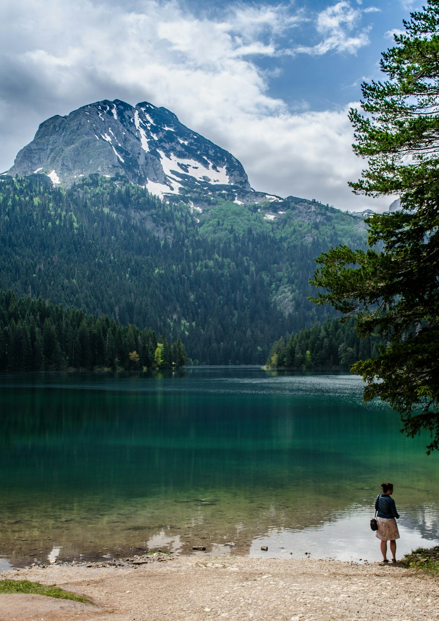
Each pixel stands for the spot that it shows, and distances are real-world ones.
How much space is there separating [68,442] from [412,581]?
32.7m

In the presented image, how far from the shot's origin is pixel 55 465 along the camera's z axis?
32.8m

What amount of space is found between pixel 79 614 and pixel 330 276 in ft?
35.9

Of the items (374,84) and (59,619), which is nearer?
(59,619)

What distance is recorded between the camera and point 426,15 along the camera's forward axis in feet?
50.8

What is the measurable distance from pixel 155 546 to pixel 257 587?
679cm

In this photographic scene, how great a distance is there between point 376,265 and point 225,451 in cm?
2555

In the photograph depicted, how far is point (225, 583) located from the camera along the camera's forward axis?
1341 cm

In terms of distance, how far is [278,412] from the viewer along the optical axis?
199ft

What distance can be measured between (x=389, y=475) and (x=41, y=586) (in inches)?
892

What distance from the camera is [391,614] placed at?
34.2ft

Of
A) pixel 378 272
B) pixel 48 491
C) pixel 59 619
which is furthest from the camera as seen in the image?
pixel 48 491

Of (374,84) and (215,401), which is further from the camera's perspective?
(215,401)

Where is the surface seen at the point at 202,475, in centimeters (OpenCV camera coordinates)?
(-99, 969, 3022)

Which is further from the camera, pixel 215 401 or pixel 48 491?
pixel 215 401

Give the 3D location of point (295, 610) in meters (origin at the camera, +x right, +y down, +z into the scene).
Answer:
(1.60, 6.33, 10.86)

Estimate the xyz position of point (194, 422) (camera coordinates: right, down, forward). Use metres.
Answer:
(-2.60, 11.52, 53.00)

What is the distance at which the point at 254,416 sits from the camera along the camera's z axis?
57625mm

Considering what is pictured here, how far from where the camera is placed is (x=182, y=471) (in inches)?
1227

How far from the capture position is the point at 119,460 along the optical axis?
3444 cm

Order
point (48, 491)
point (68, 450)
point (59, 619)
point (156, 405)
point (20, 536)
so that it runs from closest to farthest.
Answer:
point (59, 619)
point (20, 536)
point (48, 491)
point (68, 450)
point (156, 405)

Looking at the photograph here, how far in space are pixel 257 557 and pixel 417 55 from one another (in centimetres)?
1635

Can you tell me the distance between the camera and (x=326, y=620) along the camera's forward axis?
1003 centimetres
